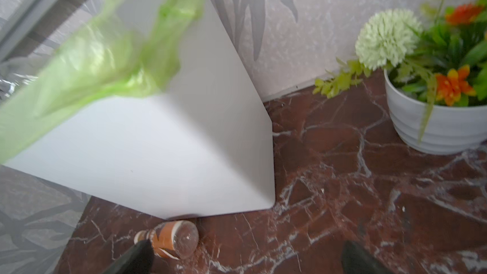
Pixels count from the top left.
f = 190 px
One statement says the flower pot at (459, 127) is right of the image centre; another says it is left. Which should be accepted, the first or the second?
A: the first
B: the second
Answer:
A
Would cropping away the left half of this picture keep the part of the flower pot at (459, 127) in view?
A: yes
B: no
Answer:
A
